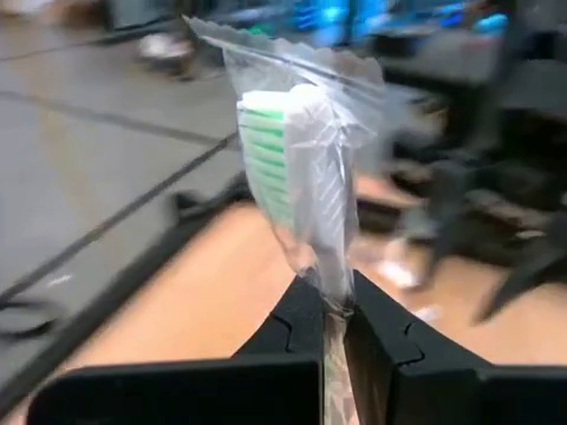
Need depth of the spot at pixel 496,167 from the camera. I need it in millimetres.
around 237 millimetres
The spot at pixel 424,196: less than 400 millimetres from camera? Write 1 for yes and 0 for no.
1
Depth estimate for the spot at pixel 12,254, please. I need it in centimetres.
around 180.3 centimetres
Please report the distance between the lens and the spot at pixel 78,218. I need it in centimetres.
around 204.9 centimetres
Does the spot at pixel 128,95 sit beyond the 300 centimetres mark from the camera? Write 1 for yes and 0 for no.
1
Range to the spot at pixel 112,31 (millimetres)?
around 5178 millimetres
